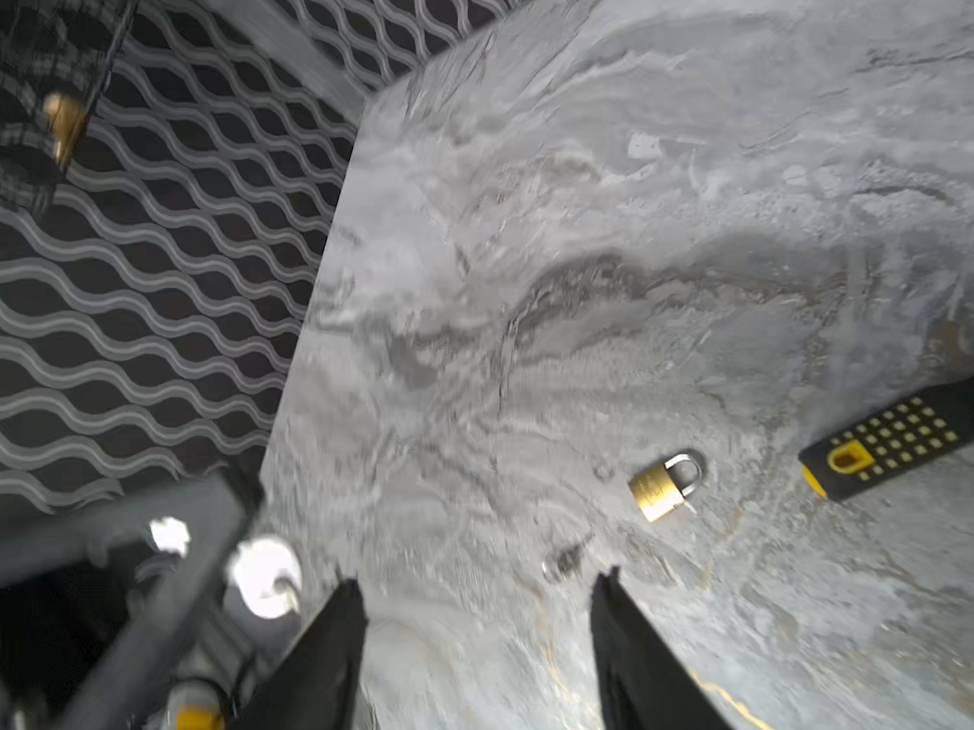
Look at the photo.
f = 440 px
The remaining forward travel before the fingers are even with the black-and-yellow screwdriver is 8.6 cm.
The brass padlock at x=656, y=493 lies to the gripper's right.
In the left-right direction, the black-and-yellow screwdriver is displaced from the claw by 19.4 cm to the right.
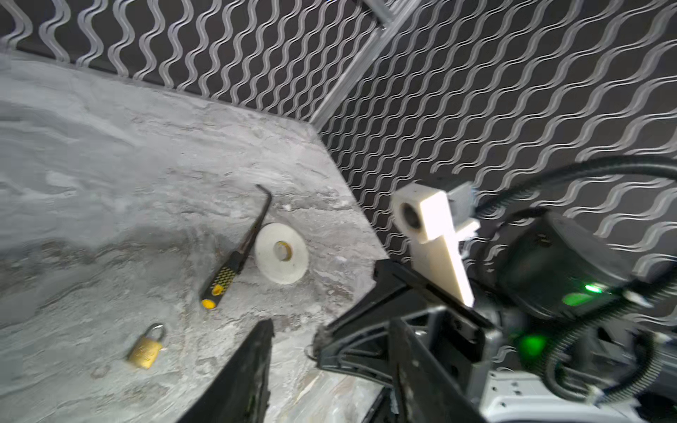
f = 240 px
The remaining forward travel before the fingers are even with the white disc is 32.1 cm.
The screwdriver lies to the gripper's left.
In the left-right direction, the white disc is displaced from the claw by 10.1 cm to the left.
